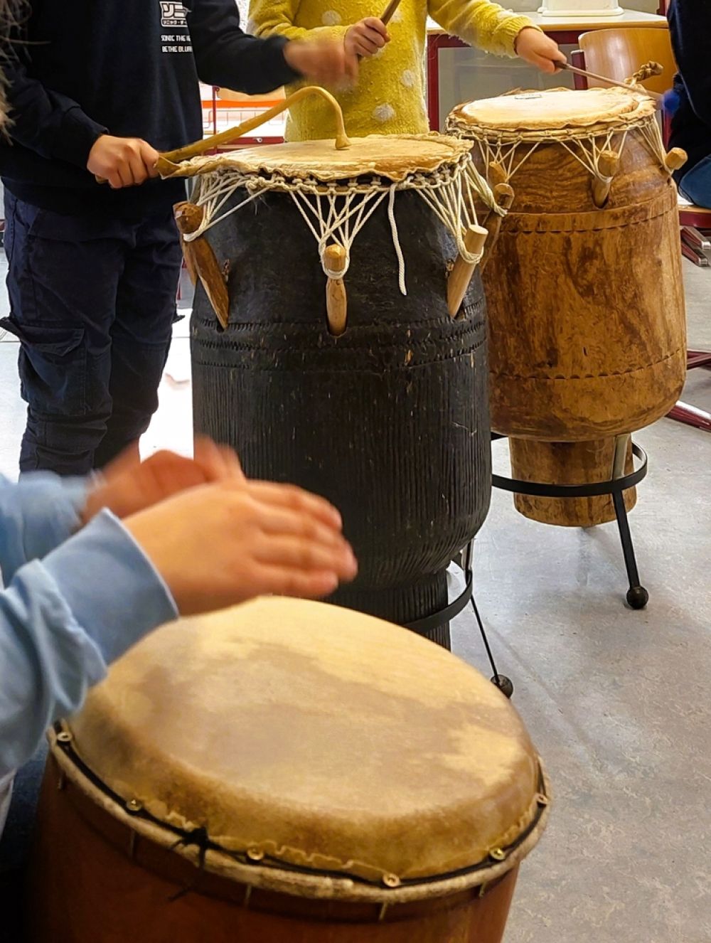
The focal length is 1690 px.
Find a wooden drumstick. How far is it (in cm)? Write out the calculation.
Position in the image: (247, 126)
Edge pixels: (96, 179), (338, 104)
Span in the image = √((338 - 96)² + (179 - 104)²) = 253 px
Physical span ≈ 31.9 cm
Distance from the camera = focal length · physical span / span in the image = 1690 · 31.9 / 253 = 213.1 cm
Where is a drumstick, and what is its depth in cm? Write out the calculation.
Position in the image: (608, 81)
Edge pixels: (555, 63), (663, 99)
Span in the image = √((663 - 555)² + (99 - 63)²) = 114 px
Physical span ≈ 18.2 cm
Distance from the camera = focal length · physical span / span in the image = 1690 · 18.2 / 114 = 269.8 cm
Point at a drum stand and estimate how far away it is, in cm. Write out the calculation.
Position in the image: (595, 491)
Edge pixels: (491, 433), (648, 593)
Span in the image = √((648 - 491)² + (593 - 433)²) = 224 px
Physical span ≈ 35.7 cm
Distance from the camera = focal length · physical span / span in the image = 1690 · 35.7 / 224 = 269.3 cm
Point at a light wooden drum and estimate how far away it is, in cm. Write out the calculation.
Position in the image: (580, 281)
Edge pixels: (576, 92), (584, 523)
Span in the image = √((584 - 576)² + (523 - 92)²) = 431 px
Physical span ≈ 62.9 cm
Distance from the camera = focal length · physical span / span in the image = 1690 · 62.9 / 431 = 246.6 cm
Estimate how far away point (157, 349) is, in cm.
262.4
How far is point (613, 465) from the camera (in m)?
2.724
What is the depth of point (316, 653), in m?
1.656
